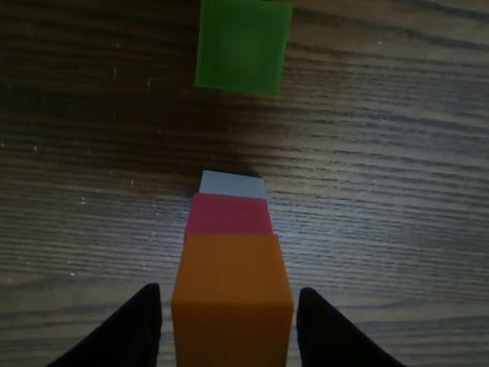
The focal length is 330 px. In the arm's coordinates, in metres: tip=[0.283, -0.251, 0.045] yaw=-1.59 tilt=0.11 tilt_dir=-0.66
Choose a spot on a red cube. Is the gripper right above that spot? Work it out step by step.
Red cube: at (229, 214)
Going straight down, the gripper lands at: (225, 216)
Offset right in the picture ≈ 0.002 m
Offset up in the picture ≈ 0.022 m
Picture right, in the arm's axes = (cos(yaw), sin(yaw)) = (cos(-1.59), sin(-1.59)) = (-0.019, -1.000)
Picture up, in the arm's axes = (-sin(yaw), cos(yaw)) = (1.000, -0.019)
Move = offset right × picture right + offset up × picture up = 0.002 × (-0.019, -1.000) + 0.022 × (1.000, -0.019) = (0.022, -0.002) m
Goal = tip + move = (0.283, -0.251) + (0.022, -0.002) = (0.305, -0.253) m
Length of the move = √(0.022² + (-0.002)²) = 0.022 m
Lined up (within 0.02 m)? 0.022 ≥ 0.02, so no
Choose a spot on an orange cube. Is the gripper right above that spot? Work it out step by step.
Orange cube: at (232, 326)
Going straight down, the gripper lands at: (225, 216)
Offset right in the picture ≈ 0.002 m
Offset up in the picture ≈ 0.013 m (measured parallel to the ground, though from here the point appears below the landing spot)
Picture right, in the arm's axes = (cos(yaw), sin(yaw)) = (cos(-1.59), sin(-1.59)) = (-0.019, -1.000)
Picture up, in the arm's axes = (-sin(yaw), cos(yaw)) = (1.000, -0.019)
Move = offset right × picture right + offset up × picture up = 0.002 × (-0.019, -1.000) + 0.013 × (1.000, -0.019) = (0.013, -0.002) m
Goal = tip + move = (0.283, -0.251) + (0.013, -0.002) = (0.296, -0.253) m
Length of the move = √(0.013² + (-0.002)²) = 0.013 m
Lined up (within 0.02 m)? 0.013 < 0.02, so yes
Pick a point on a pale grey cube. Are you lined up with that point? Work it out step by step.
Pale grey cube: at (232, 186)
Going straight down, the gripper lands at: (225, 216)
Offset right in the picture ≈ 0.003 m
Offset up in the picture ≈ 0.020 m
Picture right, in the arm's axes = (cos(yaw), sin(yaw)) = (cos(-1.59), sin(-1.59)) = (-0.019, -1.000)
Picture up, in the arm's axes = (-sin(yaw), cos(yaw)) = (1.000, -0.019)
Move = offset right × picture right + offset up × picture up = 0.003 × (-0.019, -1.000) + 0.020 × (1.000, -0.019) = (0.020, -0.003) m
Goal = tip + move = (0.283, -0.251) + (0.020, -0.003) = (0.303, -0.254) m
Length of the move = √(0.020² + (-0.003)²) = 0.02022 m
Lined up (within 0.02 m)? 0.02022 ≥ 0.02, so no
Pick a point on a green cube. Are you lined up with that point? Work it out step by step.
Green cube: at (242, 46)
Going straight down, the gripper lands at: (225, 216)
Offset right in the picture ≈ 0.006 m
Offset up in the picture ≈ 0.071 m
Picture right, in the arm's axes = (cos(yaw), sin(yaw)) = (cos(-1.59), sin(-1.59)) = (-0.019, -1.000)
Picture up, in the arm's axes = (-sin(yaw), cos(yaw)) = (1.000, -0.019)
Move = offset right × picture right + offset up × picture up = 0.006 × (-0.019, -1.000) + 0.071 × (1.000, -0.019) = (0.071, -0.007) m
Goal = tip + move = (0.283, -0.251) + (0.071, -0.007) = (0.354, -0.258) m
Length of the move = √(0.071² + (-0.007)²) = 0.071 m
Lined up (within 0.02 m)? 0.071 ≥ 0.02, so no
